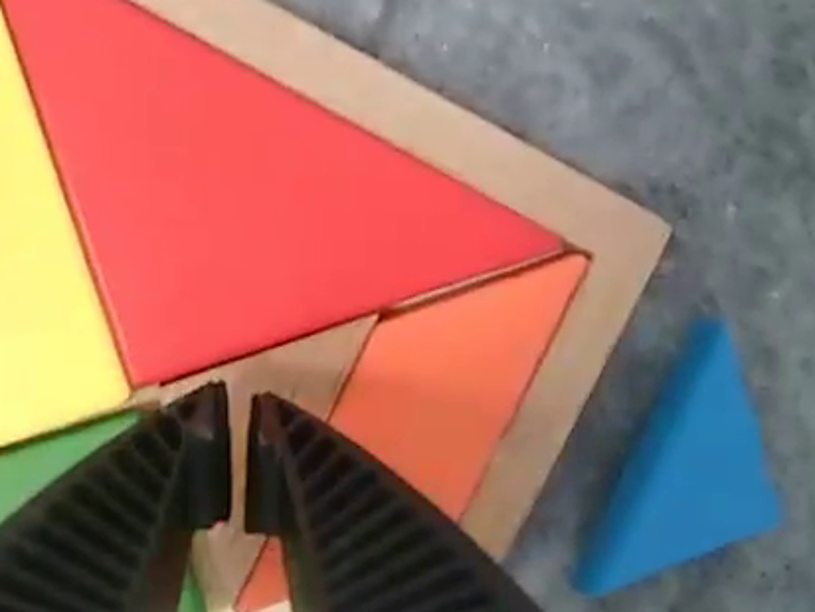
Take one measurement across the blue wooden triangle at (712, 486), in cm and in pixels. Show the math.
True span ≈ 2.5 cm
Endpoints: (632, 446), (779, 519)
Apparent span = sqrt((779 - 632)^2 + (519 - 446)^2) = 164 px
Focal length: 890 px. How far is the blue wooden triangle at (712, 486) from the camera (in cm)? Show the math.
Depth = focal length * true span / apparent span = 890 * 2.5 / 164 = 13.6 cm
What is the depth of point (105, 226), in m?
0.127
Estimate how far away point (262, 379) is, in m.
0.131
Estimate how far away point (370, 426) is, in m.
0.133
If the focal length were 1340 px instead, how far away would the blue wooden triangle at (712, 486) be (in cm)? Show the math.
Depth = focal length * true span / apparent span = 1340 * 2.5 / 164 = 20.4 cm
